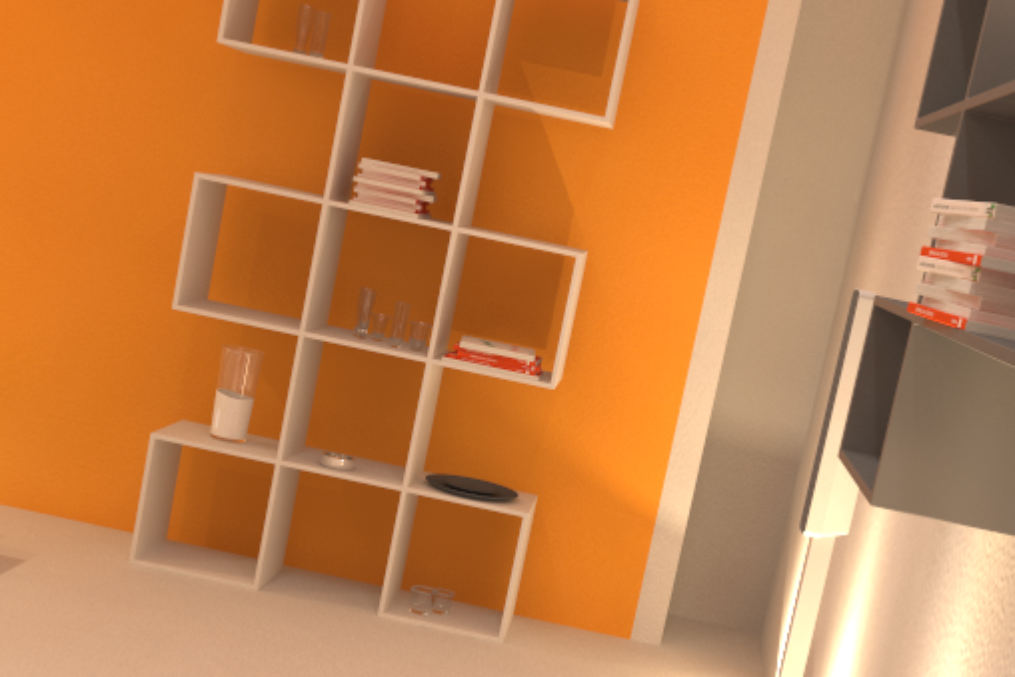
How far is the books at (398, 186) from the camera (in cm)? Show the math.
Opposite edges: (353, 176), (434, 194)
Actual span ≈ 25.2 cm
Span in the image = sqrt((434 - 353)^2 + (194 - 176)^2) = 83 px
Focal length ≈ 1770 px
Distance from the camera = focal length * actual span / span in the image = 1770 * 25.2 / 83 = 537.4 cm
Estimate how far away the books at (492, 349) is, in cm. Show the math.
Opposite edges: (458, 342), (536, 356)
Actual span ≈ 24.1 cm
Span in the image = sqrt((536 - 458)^2 + (356 - 342)^2) = 79 px
Distance from the camera = focal length * actual span / span in the image = 1770 * 24.1 / 79 = 540.0 cm
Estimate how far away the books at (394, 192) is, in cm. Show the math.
Opposite edges: (353, 185), (434, 197)
Actual span ≈ 25.2 cm
Span in the image = sqrt((434 - 353)^2 + (197 - 185)^2) = 82 px
Distance from the camera = focal length * actual span / span in the image = 1770 * 25.2 / 82 = 544.0 cm
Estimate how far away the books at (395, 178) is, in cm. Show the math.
Opposite edges: (359, 171), (430, 186)
Actual span ≈ 22.2 cm
Span in the image = sqrt((430 - 359)^2 + (186 - 171)^2) = 73 px
Distance from the camera = focal length * actual span / span in the image = 1770 * 22.2 / 73 = 538.3 cm
